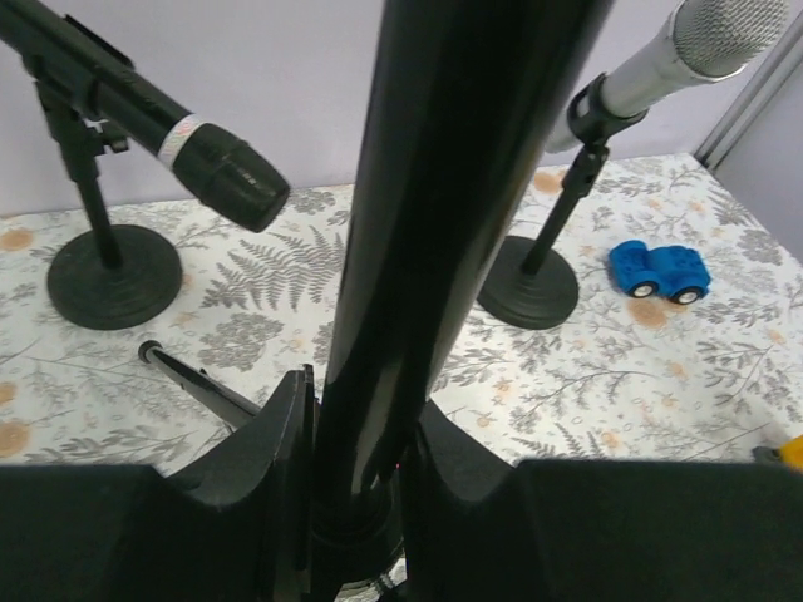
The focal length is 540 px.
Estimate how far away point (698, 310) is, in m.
0.556
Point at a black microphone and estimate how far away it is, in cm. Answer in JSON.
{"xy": [77, 65], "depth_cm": 29.8}
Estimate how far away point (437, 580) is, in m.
0.071
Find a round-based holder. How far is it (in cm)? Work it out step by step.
Position in the image: (107, 297)
Edge pixels: (50, 292), (179, 263)
Apparent size = √((179 − 50)² + (292 − 263)²) = 132 px
True size ≈ 10.8 cm
Depth = focal length × true size / apparent size = 540 × 10.8 / 132 = 44.2 cm
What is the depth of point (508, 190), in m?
0.058
